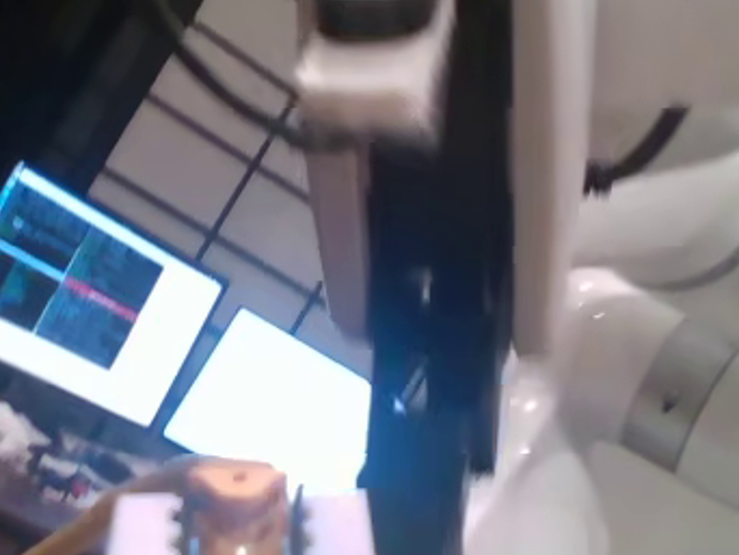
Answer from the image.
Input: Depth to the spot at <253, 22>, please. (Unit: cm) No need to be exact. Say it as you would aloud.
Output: Two hundred sixty-five centimetres
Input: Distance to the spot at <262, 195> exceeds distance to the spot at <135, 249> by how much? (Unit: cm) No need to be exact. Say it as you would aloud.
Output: Thirty-six centimetres
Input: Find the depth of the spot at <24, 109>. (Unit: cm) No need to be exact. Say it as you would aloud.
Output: Two hundred seventy-two centimetres
